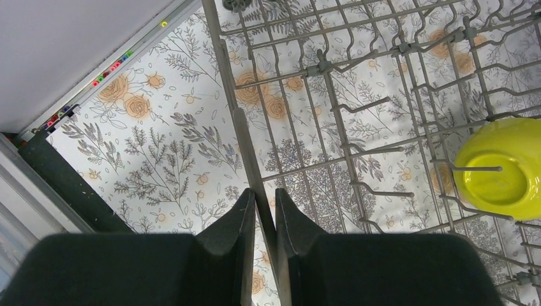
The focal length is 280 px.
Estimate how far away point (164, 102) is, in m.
0.337
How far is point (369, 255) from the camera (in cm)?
3.3
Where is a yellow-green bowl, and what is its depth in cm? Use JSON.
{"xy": [502, 146], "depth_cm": 27.1}
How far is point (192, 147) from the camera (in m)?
0.338
